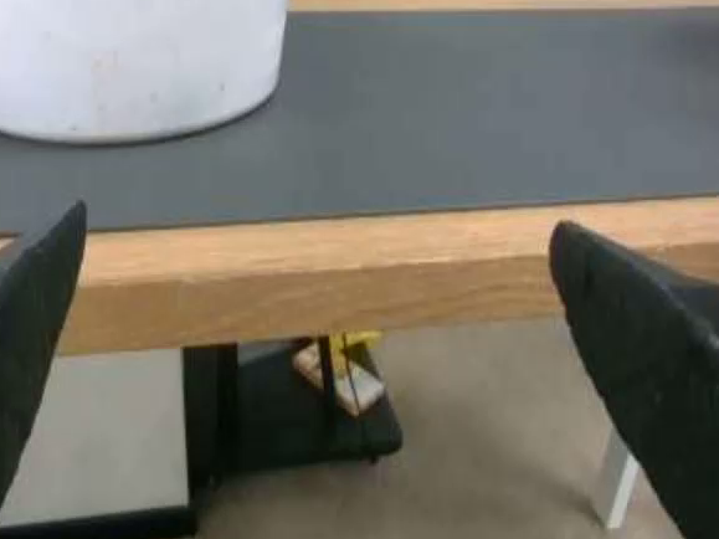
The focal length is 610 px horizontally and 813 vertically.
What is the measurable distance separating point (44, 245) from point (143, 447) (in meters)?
1.04

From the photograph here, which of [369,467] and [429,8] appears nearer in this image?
[429,8]

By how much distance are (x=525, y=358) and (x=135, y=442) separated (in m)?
1.03

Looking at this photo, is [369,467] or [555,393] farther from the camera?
[555,393]

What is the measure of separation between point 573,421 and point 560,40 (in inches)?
41.60

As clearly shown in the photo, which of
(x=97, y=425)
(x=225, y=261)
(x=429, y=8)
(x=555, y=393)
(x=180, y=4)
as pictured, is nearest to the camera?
(x=225, y=261)

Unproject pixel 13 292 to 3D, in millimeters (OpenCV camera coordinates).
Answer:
(-56, 3, 91)

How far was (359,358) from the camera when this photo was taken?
4.838 feet

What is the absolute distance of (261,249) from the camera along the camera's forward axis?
9.44 inches

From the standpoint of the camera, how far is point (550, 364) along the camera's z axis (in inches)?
65.22

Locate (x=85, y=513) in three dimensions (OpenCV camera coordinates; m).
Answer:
(-0.507, 0.340, 1.068)

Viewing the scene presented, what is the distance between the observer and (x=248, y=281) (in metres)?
0.23

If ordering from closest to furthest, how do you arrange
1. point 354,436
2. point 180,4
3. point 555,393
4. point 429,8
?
point 180,4, point 429,8, point 354,436, point 555,393

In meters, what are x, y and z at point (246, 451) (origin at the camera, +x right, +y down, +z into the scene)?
(-0.233, 0.278, 1.226)

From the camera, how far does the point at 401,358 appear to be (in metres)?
1.60

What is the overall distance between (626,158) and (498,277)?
0.426 ft

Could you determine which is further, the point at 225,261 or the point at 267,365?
the point at 267,365

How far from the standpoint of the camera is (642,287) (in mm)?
106

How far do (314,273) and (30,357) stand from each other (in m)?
0.14

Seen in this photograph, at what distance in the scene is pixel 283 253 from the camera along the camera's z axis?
238mm

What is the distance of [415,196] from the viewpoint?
0.28m

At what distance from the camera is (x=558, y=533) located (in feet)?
4.06

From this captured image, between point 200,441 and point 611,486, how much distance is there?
2.584 feet
